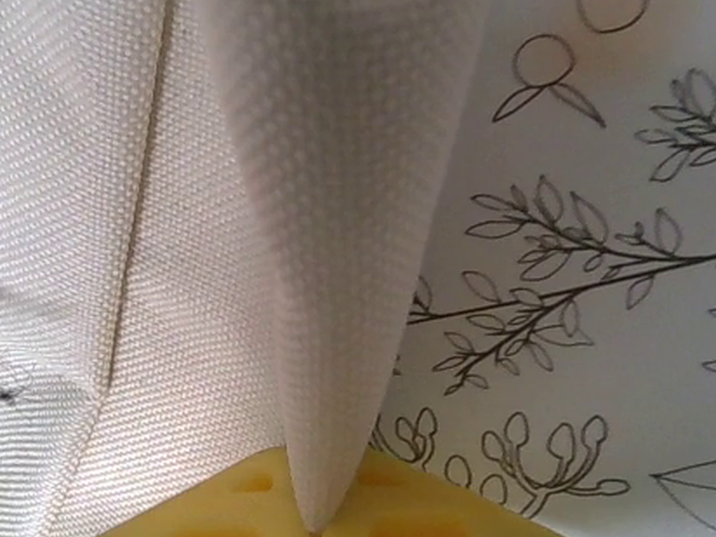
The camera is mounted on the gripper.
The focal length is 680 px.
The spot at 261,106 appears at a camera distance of 7 cm.
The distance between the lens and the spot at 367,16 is 6 cm.
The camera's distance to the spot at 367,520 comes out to 7 cm.
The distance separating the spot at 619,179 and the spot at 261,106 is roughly 4 cm.
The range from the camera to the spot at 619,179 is 8 cm.
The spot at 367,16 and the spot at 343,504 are 5 cm apart.
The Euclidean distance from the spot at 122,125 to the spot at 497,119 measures 5 cm.
